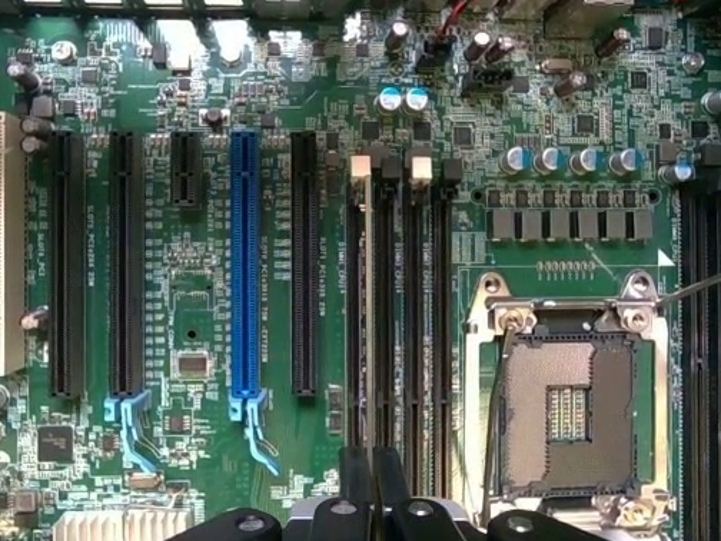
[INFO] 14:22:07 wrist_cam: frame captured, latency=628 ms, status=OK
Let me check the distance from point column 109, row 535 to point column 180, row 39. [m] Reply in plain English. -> 0.175 metres
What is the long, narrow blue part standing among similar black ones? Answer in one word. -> Slot
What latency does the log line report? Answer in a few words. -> 628 ms
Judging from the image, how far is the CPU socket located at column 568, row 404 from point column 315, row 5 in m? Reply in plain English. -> Approximately 0.168 metres.
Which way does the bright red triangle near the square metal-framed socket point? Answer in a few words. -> The triangle is white, not red.
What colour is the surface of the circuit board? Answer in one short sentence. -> The circuit board is green.
